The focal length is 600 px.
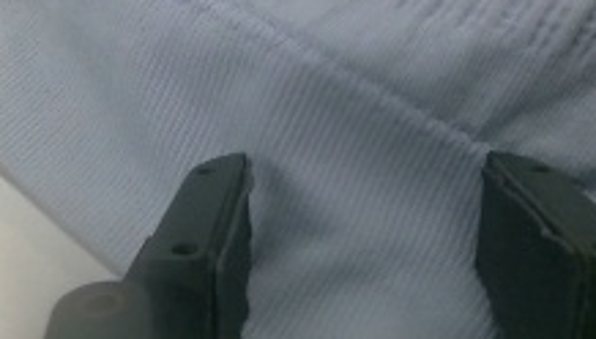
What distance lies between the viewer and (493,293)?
0.09 metres

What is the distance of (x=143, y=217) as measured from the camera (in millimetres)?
110

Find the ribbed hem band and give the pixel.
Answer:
[351, 165]

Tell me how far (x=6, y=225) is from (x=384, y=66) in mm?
87

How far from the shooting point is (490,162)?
0.305 feet

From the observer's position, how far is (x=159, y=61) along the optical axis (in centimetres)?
12.3

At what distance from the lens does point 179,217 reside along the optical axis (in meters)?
0.08

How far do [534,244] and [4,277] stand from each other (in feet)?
0.34

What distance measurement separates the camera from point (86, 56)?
0.14 m

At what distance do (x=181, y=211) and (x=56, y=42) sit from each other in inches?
3.21

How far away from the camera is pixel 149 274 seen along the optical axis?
0.07 m

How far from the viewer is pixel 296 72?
0.11 m

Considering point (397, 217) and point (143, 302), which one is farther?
point (397, 217)

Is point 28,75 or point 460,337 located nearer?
point 460,337

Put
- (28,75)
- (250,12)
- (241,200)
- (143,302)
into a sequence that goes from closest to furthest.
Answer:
(143,302)
(241,200)
(250,12)
(28,75)

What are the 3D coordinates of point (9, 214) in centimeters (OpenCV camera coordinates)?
(-6.2, 1.0, 13.0)

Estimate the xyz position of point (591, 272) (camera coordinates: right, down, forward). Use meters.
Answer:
(0.033, 0.012, 0.067)

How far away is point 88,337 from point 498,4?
0.08 metres
